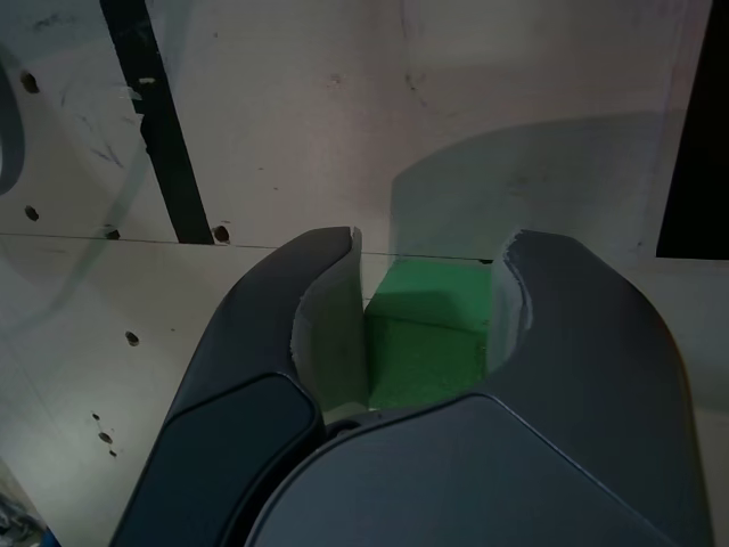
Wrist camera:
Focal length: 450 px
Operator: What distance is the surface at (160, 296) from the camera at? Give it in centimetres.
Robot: about 22.6 centimetres
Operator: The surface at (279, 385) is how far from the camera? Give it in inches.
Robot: about 2.8 inches
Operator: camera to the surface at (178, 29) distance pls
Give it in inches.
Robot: about 6.1 inches
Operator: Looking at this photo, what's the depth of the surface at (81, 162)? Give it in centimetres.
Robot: about 20.0 centimetres
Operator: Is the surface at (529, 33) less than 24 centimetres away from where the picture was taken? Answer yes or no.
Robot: yes
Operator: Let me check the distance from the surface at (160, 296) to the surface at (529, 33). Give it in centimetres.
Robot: about 19.8 centimetres
